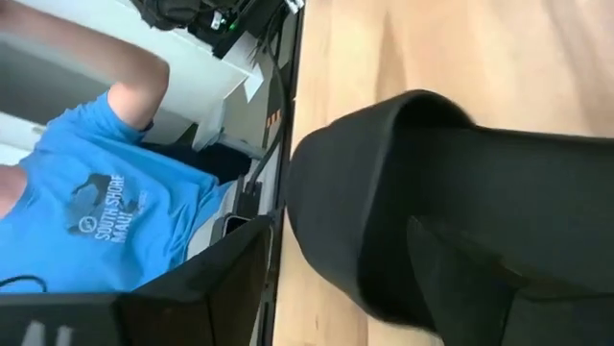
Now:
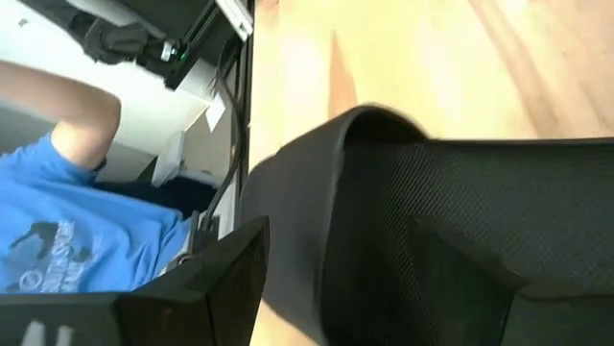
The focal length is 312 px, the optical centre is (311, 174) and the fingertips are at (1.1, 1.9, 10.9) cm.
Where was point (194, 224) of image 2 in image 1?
[239, 187]
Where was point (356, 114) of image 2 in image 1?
[407, 99]
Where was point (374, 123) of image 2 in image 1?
[424, 108]
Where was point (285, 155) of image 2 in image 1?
[337, 129]
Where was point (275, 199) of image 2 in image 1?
[322, 173]
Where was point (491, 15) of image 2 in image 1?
[559, 5]
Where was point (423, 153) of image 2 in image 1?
[471, 141]
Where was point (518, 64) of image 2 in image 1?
[580, 58]
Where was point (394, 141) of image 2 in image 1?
[444, 126]
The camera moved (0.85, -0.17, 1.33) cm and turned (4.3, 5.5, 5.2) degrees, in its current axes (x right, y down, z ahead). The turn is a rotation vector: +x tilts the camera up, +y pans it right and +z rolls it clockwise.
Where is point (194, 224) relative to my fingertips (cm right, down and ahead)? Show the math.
Match in image 1: (239, 187)
Lens distortion: small
Without the rotation = (239, 187) rotated by (-4.3, -5.5, -5.2) degrees = (209, 219)
Parallax in x = 209 − 194 = 15 px
Pixels from centre = 209 − 311 = -102 px
Depth = (focal length × move right − pixels from centre × move ahead) ÷ parallax = (312 × 0.85 − (-102) × 1.33) ÷ 15 = (265.2 − (-135.66)) ÷ 15 = 400.86 ÷ 15 = 26.7 cm
Right of the camera = (x − centre x) × depth ÷ focal length = (194 − 311) × 26.7 ÷ 312 = -10.0 cm
Down from the camera = (y − centre y) × depth ÷ focal length = (224 − 174) × 26.7 ÷ 312 = 4.3 cm
Offset = (right, down, depth) − fingertips = (-10.0, 4.3, 26.7) − (1.1, 1.9, 10.9) = (-11.1, 2.4, 15.8) cm
Is that point where the fingertips would close? no
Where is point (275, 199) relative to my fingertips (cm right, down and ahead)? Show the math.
Match in image 1: (322, 173)
Lens distortion: small
Without the rotation = (322, 173) rotated by (-4.3, -5.5, -5.2) degrees = (293, 197)
Parallax in x = 293 − 275 = 18 px
Pixels from centre = 293 − 311 = -18 px
Depth = (focal length × move right − pixels from centre × move ahead) ÷ parallax = (312 × 0.85 − (-18) × 1.33) ÷ 18 = (265.2 − (-23.94)) ÷ 18 = 289.14 ÷ 18 = 16.1 cm
Right of the camera = (x − centre x) × depth ÷ focal length = (275 − 311) × 16.1 ÷ 312 = -1.9 cm
Down from the camera = (y − centre y) × depth ÷ focal length = (199 − 174) × 16.1 ÷ 312 = 1.3 cm
Offset = (right, down, depth) − fingertips = (-1.9, 1.3, 16.1) − (1.1, 1.9, 10.9) = (-3.0, -0.6, 5.2) cm
Is that point where the fingertips would close? no
